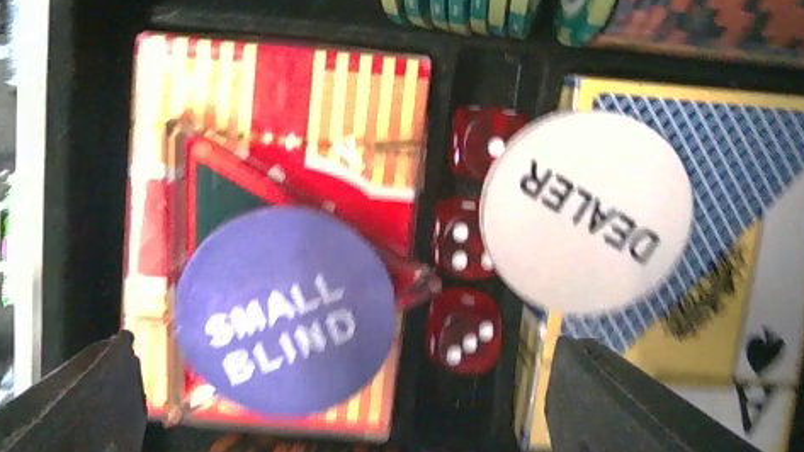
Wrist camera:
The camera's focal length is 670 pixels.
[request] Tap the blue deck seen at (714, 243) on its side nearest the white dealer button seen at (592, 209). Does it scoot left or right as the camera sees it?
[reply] right
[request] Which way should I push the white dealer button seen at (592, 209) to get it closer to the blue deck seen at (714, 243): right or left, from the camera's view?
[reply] right
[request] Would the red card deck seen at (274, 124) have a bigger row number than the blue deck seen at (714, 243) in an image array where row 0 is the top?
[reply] no
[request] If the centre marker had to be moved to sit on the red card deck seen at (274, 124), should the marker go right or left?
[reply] left
